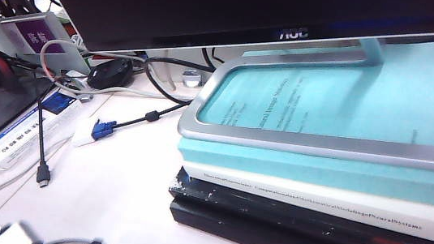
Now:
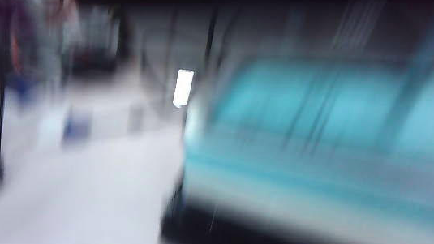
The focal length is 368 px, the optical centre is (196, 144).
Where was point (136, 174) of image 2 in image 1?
[154, 167]
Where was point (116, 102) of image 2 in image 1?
[135, 103]
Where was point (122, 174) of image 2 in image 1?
[142, 168]
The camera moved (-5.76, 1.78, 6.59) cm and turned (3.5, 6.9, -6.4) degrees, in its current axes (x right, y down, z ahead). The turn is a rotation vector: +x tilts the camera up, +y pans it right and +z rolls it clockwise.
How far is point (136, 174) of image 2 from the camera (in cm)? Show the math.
Same point in image 1: (154, 167)
Lens distortion: small
Corrected for the turn = (154, 167) rotated by (-3.5, -6.9, 6.4) degrees = (104, 183)
Parallax in x = 104 - 136 = -32 px
Pixels from centre = 104 - 196 = -92 px
Depth = (focal length * move right - pixels from centre * move ahead) / parallax = (368 * (-5.76) - (-92) * 6.59) / (-32) = (-2119.68 - (-606.28)) / (-32) = -1513.4 / (-32) = 47.3 cm
